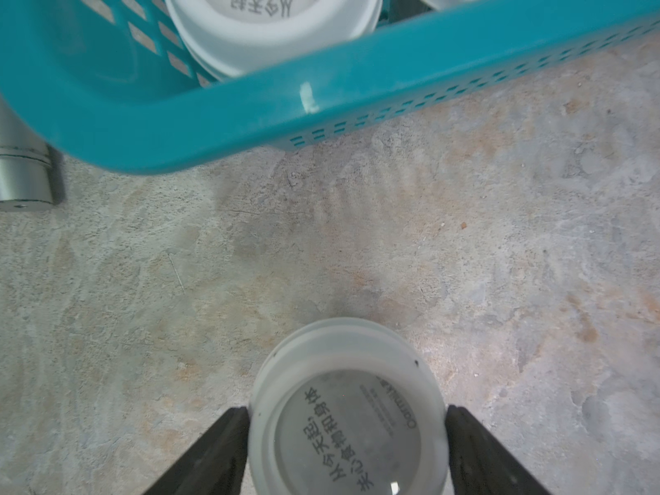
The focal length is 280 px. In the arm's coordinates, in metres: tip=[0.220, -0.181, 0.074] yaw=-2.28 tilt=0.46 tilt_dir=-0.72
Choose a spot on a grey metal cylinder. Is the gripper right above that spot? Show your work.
Grey metal cylinder: pixel (22, 170)
Where the gripper would land: (349, 414)
Gap right in the picture ≈ -0.166 m
Gap up in the picture ≈ 0.094 m
Picture right, in the arm's axes = (cos(yaw), sin(yaw)) = (cos(-2.28), sin(-2.28)) = (-0.651, -0.759)
Picture up, in the arm's axes = (-sin(yaw), cos(yaw)) = (0.759, -0.651)
Move = gap right × picture right + gap up × picture up = -0.166 × (-0.651, -0.759) + 0.094 × (0.759, -0.651) = (0.179, 0.065) m
New position = tip + move = (0.220, -0.181) + (0.179, 0.065) = (0.399, -0.116) m
Length of the move = √(0.179² + 0.065²) = 0.190 m
Lined up (within 0.02 m)? 0.190 ≥ 0.02, so no
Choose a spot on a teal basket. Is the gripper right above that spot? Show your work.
Teal basket: pixel (96, 74)
Where the gripper would land: (349, 414)
Gap right in the picture ≈ -0.064 m
Gap up in the picture ≈ 0.096 m
Picture right, in the arm's axes = (cos(yaw), sin(yaw)) = (cos(-2.28), sin(-2.28)) = (-0.651, -0.759)
Picture up, in the arm's axes = (-sin(yaw), cos(yaw)) = (0.759, -0.651)
Move = gap right × picture right + gap up × picture up = -0.064 × (-0.651, -0.759) + 0.096 × (0.759, -0.651) = (0.115, -0.014) m
New position = tip + move = (0.220, -0.181) + (0.115, -0.014) = (0.335, -0.195) m
Length of the move = √(0.115² + (-0.014)²) = 0.116 m
Lined up (within 0.02 m)? 0.116 ≥ 0.02, so no
